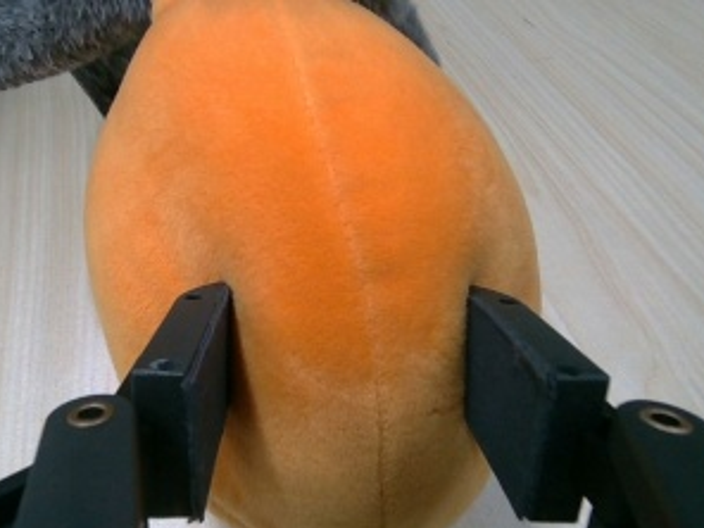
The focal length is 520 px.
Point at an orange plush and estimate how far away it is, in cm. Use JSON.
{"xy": [300, 174], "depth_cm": 8.9}
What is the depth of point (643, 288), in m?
0.210
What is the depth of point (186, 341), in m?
0.075
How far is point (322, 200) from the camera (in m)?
0.087
